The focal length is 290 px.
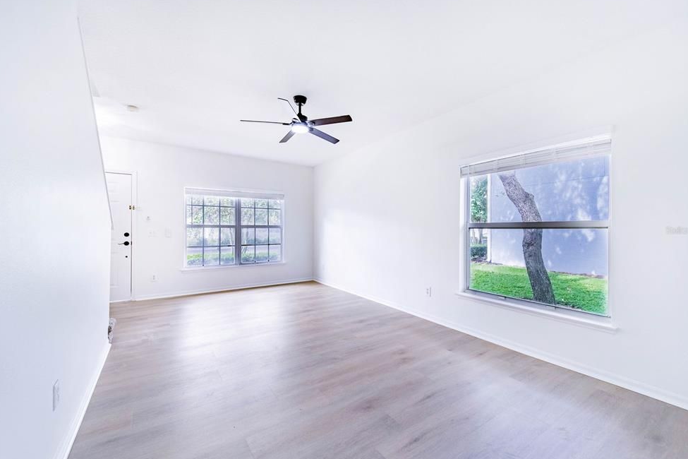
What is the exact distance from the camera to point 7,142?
0.96 meters

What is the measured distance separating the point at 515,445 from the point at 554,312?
1434mm

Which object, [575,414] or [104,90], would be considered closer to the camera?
[575,414]

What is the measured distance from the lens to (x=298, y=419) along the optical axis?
71.4 inches

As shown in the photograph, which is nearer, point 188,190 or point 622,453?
point 622,453

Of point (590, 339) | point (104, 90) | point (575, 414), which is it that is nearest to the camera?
point (575, 414)

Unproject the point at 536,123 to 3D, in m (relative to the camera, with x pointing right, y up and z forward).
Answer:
(1.78, 0.97, 2.69)

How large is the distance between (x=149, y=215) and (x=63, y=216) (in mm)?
3749

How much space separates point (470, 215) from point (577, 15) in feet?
6.24

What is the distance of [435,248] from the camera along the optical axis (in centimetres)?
363

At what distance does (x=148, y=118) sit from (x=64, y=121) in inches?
102

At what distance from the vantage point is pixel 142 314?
394cm

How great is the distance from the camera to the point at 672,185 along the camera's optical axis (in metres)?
1.99

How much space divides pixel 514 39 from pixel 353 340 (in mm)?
2960

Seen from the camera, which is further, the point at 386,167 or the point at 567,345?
the point at 386,167

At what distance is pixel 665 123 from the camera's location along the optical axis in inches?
79.8

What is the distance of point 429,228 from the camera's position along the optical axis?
372 centimetres

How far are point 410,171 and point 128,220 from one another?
4456 mm

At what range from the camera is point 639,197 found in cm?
213

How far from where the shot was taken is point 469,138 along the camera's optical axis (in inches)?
128

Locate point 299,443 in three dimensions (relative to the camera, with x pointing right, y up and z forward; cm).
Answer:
(-25, -119, 162)

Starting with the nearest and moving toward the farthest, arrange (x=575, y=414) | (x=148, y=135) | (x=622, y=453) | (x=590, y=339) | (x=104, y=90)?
1. (x=622, y=453)
2. (x=575, y=414)
3. (x=590, y=339)
4. (x=104, y=90)
5. (x=148, y=135)

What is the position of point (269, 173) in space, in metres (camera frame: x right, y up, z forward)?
(-1.51, 1.14, 5.94)
